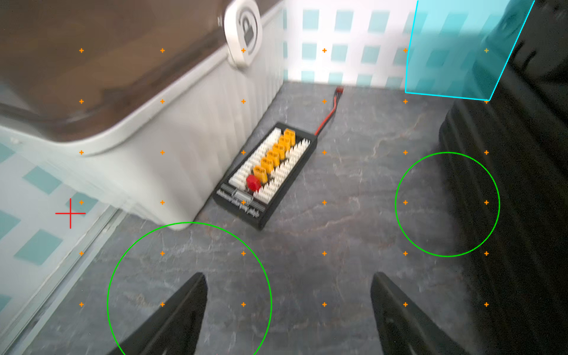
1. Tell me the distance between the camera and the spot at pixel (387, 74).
Looks like 39.7 cm.
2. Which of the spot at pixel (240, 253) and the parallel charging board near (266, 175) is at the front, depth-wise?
That's the spot at pixel (240, 253).
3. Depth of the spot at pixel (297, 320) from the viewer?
About 16.5 cm from the camera.
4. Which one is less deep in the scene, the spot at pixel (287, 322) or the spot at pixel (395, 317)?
It looks like the spot at pixel (395, 317) is nearer.
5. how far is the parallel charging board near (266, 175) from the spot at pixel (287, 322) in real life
My estimate is 13.5 cm.
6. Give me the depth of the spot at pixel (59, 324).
Approximately 16.9 cm.
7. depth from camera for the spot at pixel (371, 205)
The depth is 22.7 cm.
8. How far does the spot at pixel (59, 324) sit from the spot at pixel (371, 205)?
My estimate is 31.0 cm.
